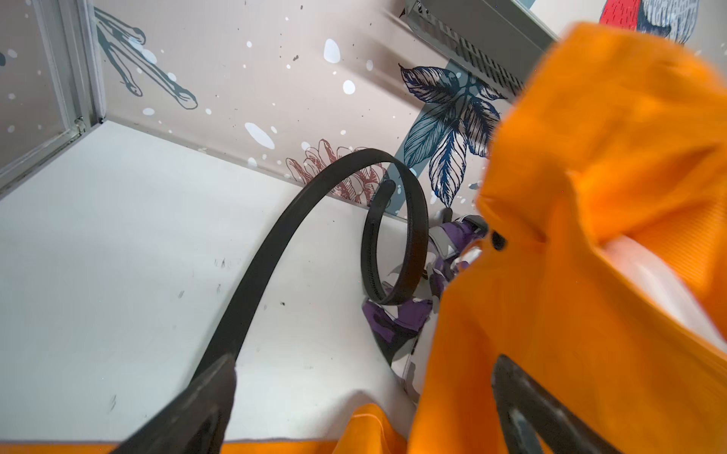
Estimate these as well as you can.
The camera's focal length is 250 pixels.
<question>What's the extra depth of the spot at (115,18) beyond the spot at (429,28)?</question>
<answer>By about 7.2 cm.</answer>
<question>The spot at (437,229) is less than 90 cm from camera, true?</question>
<answer>Yes.</answer>
<question>Tell me if the spot at (545,413) is farther away than the spot at (310,316).</question>
<answer>No.</answer>
<question>So how far away from us is the spot at (300,102) in this picture?</question>
<answer>48.7 cm from the camera.</answer>
<question>Estimate the distance between the camera and the spot at (358,384).</question>
<answer>I'd estimate 33.2 cm.</answer>
